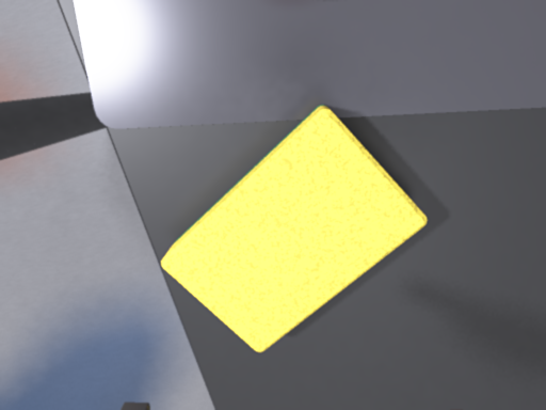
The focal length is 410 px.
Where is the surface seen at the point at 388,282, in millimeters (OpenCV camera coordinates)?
(65, 43, 228)

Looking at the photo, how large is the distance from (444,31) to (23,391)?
1810mm

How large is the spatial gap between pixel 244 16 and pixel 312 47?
0.113ft

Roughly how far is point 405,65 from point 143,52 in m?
0.125

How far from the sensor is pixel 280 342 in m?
0.244

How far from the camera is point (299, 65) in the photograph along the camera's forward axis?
0.637ft

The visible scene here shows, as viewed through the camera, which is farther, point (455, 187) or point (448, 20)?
point (455, 187)

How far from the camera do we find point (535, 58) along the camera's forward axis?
0.188 meters

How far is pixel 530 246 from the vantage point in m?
0.217

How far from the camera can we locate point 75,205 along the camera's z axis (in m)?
1.254

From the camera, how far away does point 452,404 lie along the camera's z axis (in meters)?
0.252

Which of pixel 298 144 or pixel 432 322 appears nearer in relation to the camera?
pixel 298 144

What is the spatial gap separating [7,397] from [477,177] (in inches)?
72.56

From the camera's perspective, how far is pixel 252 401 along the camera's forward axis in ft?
0.852

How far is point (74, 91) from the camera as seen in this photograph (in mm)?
1145

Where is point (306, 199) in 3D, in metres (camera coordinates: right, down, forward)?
(0.015, -0.003, 0.187)

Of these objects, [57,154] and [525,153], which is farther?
[57,154]
